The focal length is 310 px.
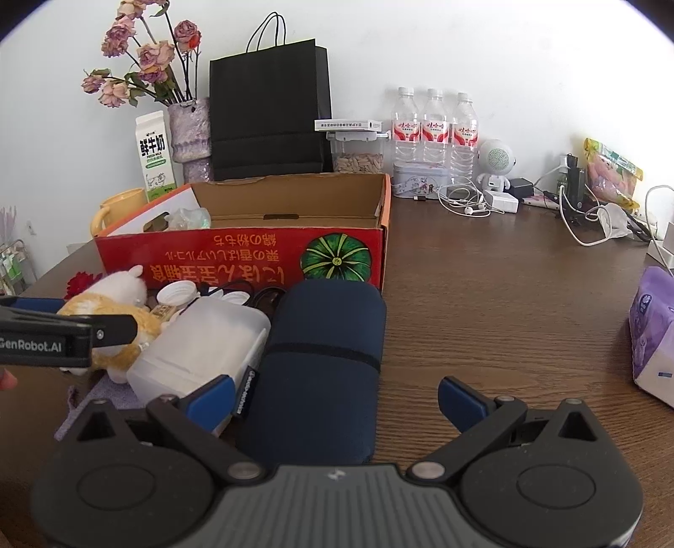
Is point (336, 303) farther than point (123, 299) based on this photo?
No

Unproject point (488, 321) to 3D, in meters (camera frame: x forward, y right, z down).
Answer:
(0.249, 0.130, 0.015)

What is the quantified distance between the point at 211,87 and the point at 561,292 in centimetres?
72.8

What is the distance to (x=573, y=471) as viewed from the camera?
0.045m

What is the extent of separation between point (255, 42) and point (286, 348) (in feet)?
2.439

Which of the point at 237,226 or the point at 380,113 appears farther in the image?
the point at 380,113

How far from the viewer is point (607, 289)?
0.942ft

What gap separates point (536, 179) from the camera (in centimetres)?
59.0

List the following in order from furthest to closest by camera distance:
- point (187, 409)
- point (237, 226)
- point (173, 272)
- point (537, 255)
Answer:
point (237, 226)
point (537, 255)
point (173, 272)
point (187, 409)

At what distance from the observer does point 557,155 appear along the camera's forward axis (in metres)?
0.542

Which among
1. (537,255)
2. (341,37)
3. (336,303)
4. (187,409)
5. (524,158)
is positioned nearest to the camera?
(187,409)

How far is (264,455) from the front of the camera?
0.436 feet

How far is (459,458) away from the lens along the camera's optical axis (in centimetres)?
6.0

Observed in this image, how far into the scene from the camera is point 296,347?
174 mm

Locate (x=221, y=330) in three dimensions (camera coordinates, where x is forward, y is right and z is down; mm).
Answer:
(183, -71, 16)

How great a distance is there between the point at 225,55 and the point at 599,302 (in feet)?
2.883

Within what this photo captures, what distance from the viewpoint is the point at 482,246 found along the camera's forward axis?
37.8cm

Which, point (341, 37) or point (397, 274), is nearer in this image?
point (397, 274)

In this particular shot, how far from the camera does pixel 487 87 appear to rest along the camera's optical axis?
504mm

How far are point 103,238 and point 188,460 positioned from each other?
33.5cm

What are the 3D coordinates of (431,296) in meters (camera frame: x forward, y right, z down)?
(0.281, 0.086, -0.007)

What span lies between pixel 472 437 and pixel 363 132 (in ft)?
1.836

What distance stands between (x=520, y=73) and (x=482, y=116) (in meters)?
0.152
